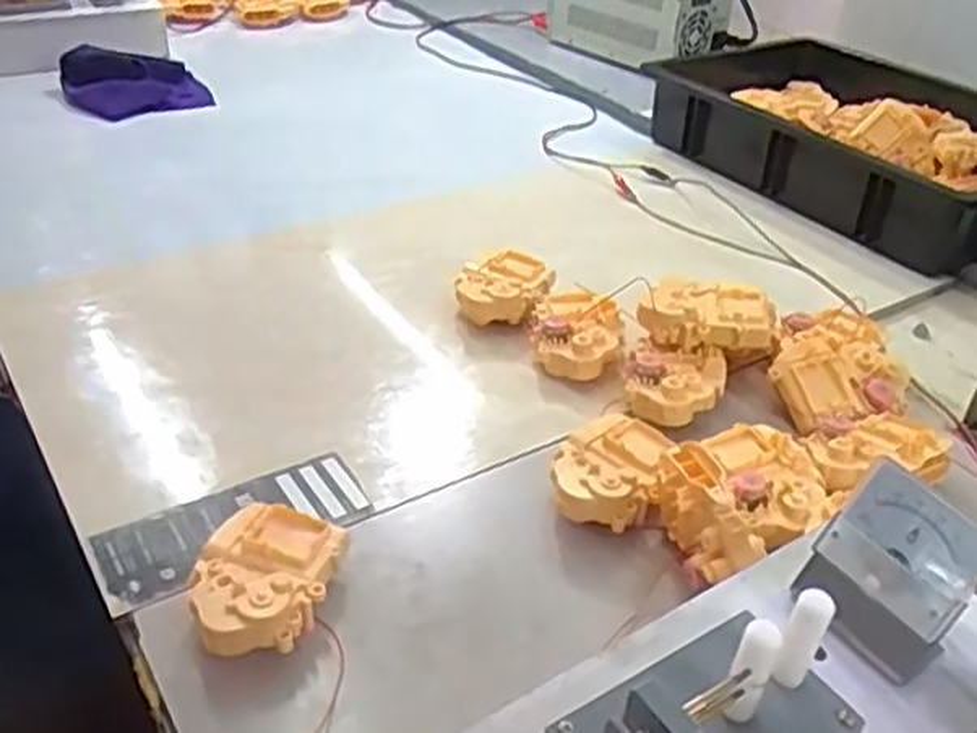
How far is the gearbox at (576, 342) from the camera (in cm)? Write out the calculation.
Endpoints: (530, 336), (623, 336)
True size ≈ 7.5 cm
Size in pixels = 623 - 530 = 93 px
Focal length ≈ 930 px
Depth = focal length × true size / size in pixels = 930 × 7.5 / 93 = 75.0 cm
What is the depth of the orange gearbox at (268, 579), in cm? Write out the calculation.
Endpoints: (284, 504), (220, 656)
True size ≈ 9.2 cm
Size in pixels = √((284 - 220)² + (656 - 504)²) = 165 px
Depth = focal length × true size / size in pixels = 930 × 9.2 / 165 = 51.9 cm
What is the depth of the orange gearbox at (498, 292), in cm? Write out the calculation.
Endpoints: (453, 285), (553, 285)
True size ≈ 8.6 cm
Size in pixels = 553 - 453 = 100 px
Depth = focal length × true size / size in pixels = 930 × 8.6 / 100 = 80.0 cm
